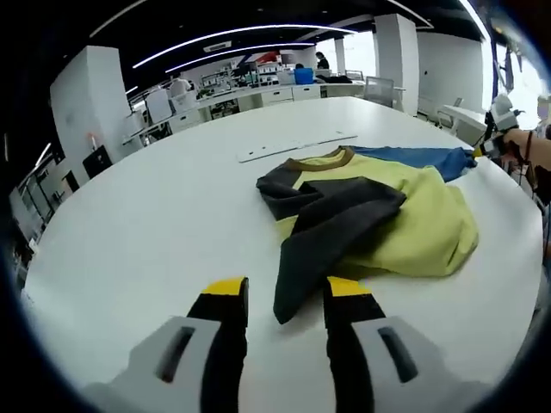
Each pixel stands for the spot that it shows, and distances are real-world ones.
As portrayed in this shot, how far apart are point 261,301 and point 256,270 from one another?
0.034 meters

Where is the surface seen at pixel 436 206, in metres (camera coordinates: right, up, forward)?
(0.170, -0.006, 0.149)

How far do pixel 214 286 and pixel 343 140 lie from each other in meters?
0.399

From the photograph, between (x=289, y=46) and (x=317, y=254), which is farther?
(x=289, y=46)

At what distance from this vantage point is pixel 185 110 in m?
1.689

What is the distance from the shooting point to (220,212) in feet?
0.808

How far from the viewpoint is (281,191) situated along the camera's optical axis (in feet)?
0.754

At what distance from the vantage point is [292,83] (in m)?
2.252

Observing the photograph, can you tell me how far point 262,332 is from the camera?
0.121 metres

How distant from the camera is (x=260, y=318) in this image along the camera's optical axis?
0.132 m

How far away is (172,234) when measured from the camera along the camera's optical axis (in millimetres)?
222

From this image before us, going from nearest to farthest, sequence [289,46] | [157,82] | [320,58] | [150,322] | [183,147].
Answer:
1. [150,322]
2. [183,147]
3. [320,58]
4. [157,82]
5. [289,46]

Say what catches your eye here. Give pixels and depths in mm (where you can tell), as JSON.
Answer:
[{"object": "round white table", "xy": [128, 224], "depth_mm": 254}, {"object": "thin white strip", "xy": [297, 147], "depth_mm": 380}, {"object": "blue sleeve", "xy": [422, 157], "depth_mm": 301}, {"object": "dark grey sleeve", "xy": [335, 224]}]

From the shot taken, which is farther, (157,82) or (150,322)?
(157,82)

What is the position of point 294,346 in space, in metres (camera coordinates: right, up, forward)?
(0.008, -0.114, 0.109)

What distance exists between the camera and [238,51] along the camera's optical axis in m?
4.552

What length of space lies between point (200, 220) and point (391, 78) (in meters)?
4.675

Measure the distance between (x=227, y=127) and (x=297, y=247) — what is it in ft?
1.990
